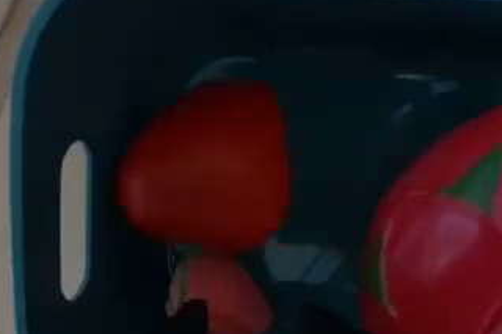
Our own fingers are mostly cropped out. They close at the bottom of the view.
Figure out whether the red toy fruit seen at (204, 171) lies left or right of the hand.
Left.

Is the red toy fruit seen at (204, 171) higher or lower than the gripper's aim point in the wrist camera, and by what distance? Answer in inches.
Up 1.3 inches.

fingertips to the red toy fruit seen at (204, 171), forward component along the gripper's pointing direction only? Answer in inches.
~0.4 inches.

